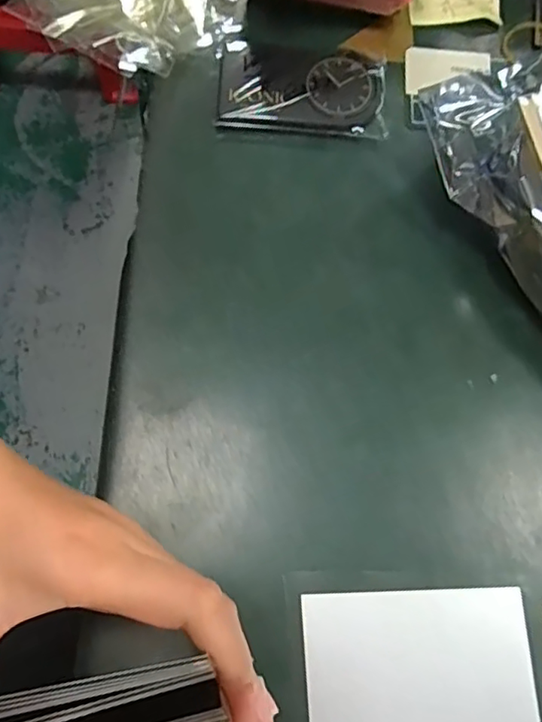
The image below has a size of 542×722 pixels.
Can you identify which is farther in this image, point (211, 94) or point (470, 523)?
point (211, 94)

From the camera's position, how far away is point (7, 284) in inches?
42.87

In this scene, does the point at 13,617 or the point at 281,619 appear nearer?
the point at 13,617

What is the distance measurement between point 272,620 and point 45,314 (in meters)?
0.96

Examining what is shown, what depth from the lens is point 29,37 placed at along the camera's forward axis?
114.2 centimetres

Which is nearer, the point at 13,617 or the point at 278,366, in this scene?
the point at 13,617

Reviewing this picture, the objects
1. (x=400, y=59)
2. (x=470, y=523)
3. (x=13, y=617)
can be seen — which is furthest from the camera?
(x=400, y=59)

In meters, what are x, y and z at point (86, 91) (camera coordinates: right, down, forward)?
(-0.397, -0.562, 1.253)

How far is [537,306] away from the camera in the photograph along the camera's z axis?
0.31 metres

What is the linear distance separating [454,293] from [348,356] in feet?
0.21

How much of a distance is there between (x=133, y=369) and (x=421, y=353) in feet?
0.47

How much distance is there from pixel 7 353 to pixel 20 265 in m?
0.18

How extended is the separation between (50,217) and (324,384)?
103.5 cm

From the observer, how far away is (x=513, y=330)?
30.8 cm

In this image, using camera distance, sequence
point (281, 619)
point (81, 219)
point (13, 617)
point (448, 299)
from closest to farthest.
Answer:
point (13, 617) < point (281, 619) < point (448, 299) < point (81, 219)

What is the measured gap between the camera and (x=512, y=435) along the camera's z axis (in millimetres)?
289

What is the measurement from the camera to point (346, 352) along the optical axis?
30.0 centimetres

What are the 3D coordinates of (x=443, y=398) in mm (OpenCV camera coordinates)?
(84, 21, 293)

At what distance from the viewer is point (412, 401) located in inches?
11.52

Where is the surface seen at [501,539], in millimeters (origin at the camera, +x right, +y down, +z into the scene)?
(105, 84, 268)

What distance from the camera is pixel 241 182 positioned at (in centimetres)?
32.4

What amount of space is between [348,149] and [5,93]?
3.819 feet

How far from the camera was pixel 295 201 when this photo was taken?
1.059ft
